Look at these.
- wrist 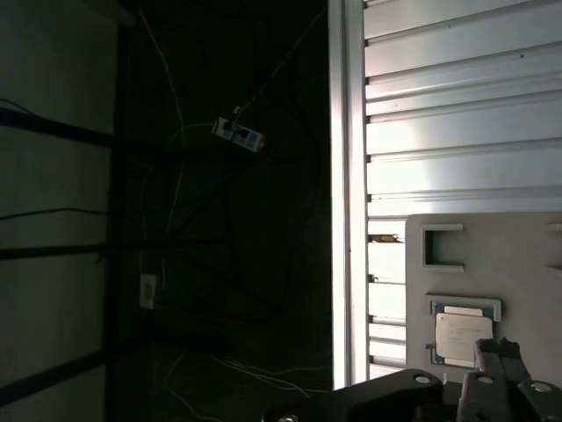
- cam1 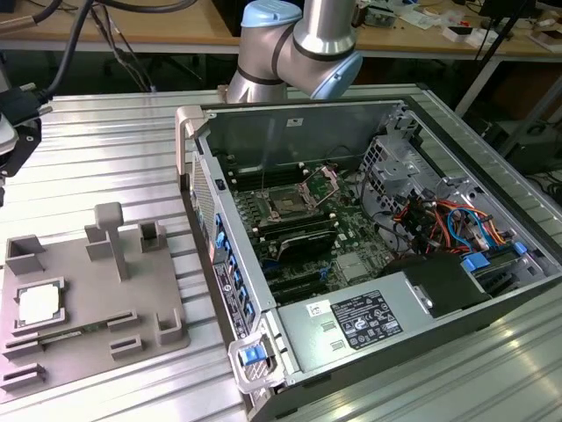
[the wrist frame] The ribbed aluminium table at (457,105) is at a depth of 292 millimeters.
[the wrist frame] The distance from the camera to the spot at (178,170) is 1323 millimeters.
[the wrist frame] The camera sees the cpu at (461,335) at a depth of 270 millimeters.
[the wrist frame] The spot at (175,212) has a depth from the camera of 1323 millimeters.
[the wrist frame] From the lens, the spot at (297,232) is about 1149 millimeters away.
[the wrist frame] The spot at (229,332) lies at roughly 1230 millimeters from the camera.
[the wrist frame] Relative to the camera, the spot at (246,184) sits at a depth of 1220 millimeters.
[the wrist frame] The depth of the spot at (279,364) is 1158 millimeters.
